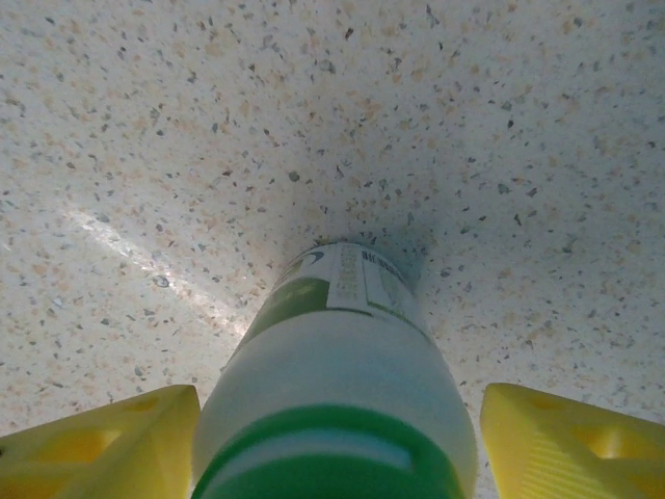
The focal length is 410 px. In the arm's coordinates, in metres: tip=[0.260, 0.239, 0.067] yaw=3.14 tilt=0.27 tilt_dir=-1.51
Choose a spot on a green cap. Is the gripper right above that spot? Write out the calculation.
Green cap: pixel (333, 473)
Where the gripper would land: (342, 318)
Offset right in the picture: about 0.000 m
Offset up in the picture: about 0.018 m, after correcting for the viewing angle (in raw pixels, the point is below the landing spot)
Picture right, in the arm's axes = (cos(yaw), sin(yaw)) = (cos(3.14), sin(3.14)) = (-1.000, 0.002)
Picture up, in the arm's axes = (-sin(yaw), cos(yaw)) = (-0.002, -1.000)
Move = offset right * picture right + offset up * picture up = 0.000 * (-1.000, 0.002) + 0.018 * (-0.002, -1.000) = (0.000, -0.018) m
Target = tip + move = (0.260, 0.239) + (0.000, -0.018) = (0.260, 0.221) m
Length of the move = sqrt(0.000^2 + (-0.018)^2) = 0.018 m
Lined up (within 0.02 m)? 0.018 < 0.02, so yes
